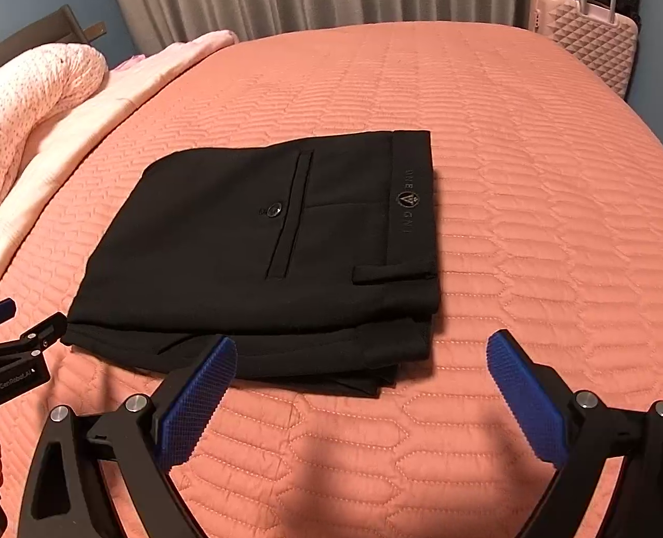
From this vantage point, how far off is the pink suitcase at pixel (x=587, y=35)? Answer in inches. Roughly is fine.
22 in

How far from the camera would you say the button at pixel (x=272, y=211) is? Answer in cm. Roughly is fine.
24 cm

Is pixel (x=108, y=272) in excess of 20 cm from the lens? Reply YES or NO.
YES

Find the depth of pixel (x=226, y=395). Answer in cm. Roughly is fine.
18 cm

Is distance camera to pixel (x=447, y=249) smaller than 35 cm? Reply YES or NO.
YES

